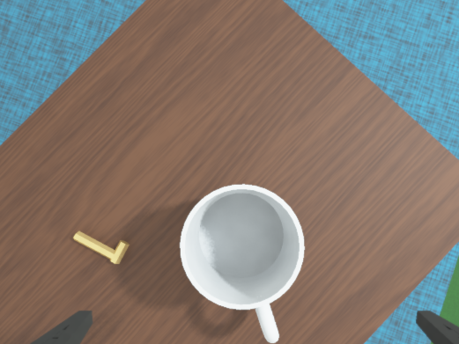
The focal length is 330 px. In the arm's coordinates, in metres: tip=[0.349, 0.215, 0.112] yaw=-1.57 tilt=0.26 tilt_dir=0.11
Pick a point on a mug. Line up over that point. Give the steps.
Mug: at (243, 250)
Going straight down, the gripper lands at: (245, 246)
Gap right in the image: about -0.002 m
Gap up in the image: about -0.004 m
Image right, in the arm's axes = (cos(yaw), sin(yaw)) = (cos(-1.57), sin(-1.57)) = (0.001, -1.000)
Image up, in the arm's axes = (-sin(yaw), cos(yaw)) = (1.000, 0.001)
Move = gap right * image right + gap up * image up = -0.002 * (0.001, -1.000) + (-0.004) * (1.000, 0.001) = (-0.004, 0.002) m
New position = tip + move = (0.349, 0.215) + (-0.004, 0.002) = (0.345, 0.217) m
Distance to move = sqrt((-0.004)^2 + 0.002^2) = 0.004 m
Lined up already (within 0.02 m)? 0.004 < 0.02, so yes
